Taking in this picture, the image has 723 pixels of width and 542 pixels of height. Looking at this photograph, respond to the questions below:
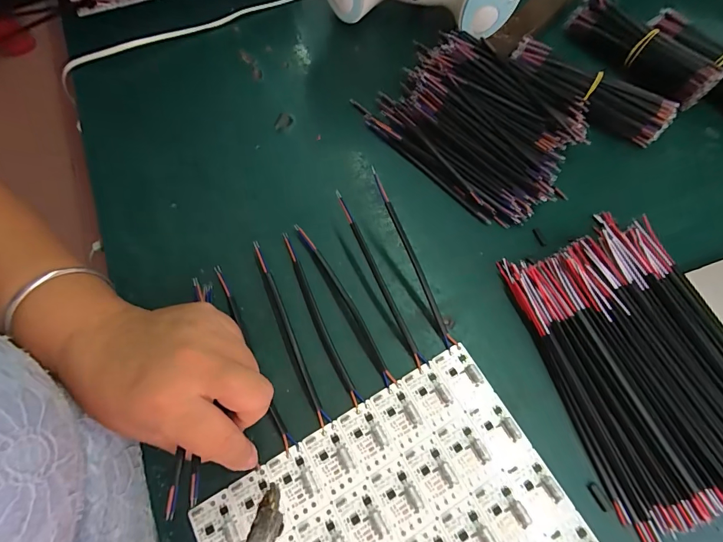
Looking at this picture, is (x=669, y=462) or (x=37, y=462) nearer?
(x=37, y=462)

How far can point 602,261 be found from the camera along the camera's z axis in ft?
0.886

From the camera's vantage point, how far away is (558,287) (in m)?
0.266

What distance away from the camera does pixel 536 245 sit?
0.299m

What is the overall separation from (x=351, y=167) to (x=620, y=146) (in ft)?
0.793

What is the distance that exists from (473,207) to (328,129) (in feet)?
0.491

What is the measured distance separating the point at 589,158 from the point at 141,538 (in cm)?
42.7

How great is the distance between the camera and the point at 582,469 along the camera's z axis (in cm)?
23.8

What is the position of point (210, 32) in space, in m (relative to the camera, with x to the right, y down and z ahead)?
(-0.158, -0.250, 0.389)

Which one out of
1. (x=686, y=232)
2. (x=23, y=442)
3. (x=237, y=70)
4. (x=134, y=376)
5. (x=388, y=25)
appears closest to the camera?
(x=23, y=442)

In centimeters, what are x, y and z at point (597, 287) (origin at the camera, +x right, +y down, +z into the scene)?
(16.7, 1.2, 26.4)

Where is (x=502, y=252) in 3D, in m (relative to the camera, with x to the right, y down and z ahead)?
(0.112, -0.015, 0.295)

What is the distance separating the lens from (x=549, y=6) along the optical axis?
39.2cm

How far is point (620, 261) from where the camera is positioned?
0.270m

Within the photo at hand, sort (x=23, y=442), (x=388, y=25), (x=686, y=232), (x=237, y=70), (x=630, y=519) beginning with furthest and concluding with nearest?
1. (x=388, y=25)
2. (x=237, y=70)
3. (x=686, y=232)
4. (x=630, y=519)
5. (x=23, y=442)

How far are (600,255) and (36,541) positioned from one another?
0.348m

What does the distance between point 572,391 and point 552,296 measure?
65mm

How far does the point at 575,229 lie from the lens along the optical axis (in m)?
0.305

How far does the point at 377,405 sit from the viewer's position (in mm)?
250

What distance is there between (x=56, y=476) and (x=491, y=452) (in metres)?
0.230

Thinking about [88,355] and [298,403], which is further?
[298,403]

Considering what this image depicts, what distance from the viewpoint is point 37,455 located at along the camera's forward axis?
0.153 meters

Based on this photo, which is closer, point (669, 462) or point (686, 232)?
point (669, 462)
